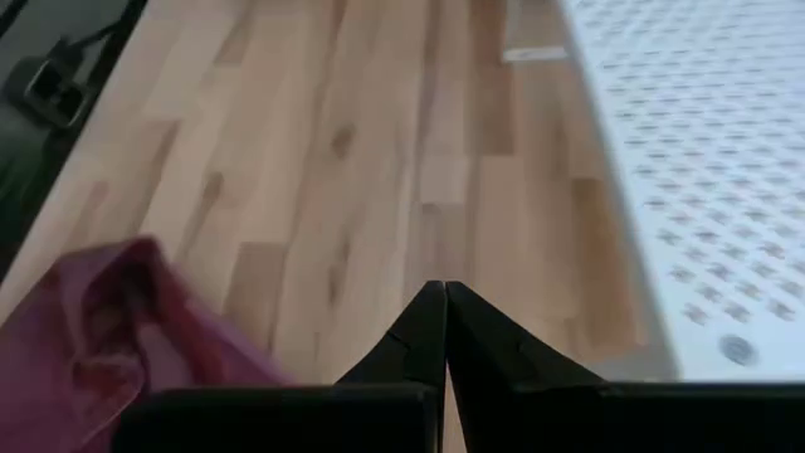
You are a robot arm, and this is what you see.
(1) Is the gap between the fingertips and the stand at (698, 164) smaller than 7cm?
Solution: no
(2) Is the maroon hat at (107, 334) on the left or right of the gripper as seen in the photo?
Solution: left
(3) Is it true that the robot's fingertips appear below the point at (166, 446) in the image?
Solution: no
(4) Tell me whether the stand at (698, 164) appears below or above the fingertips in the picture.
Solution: above
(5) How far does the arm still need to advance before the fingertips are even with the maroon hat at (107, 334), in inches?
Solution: about 5.6in
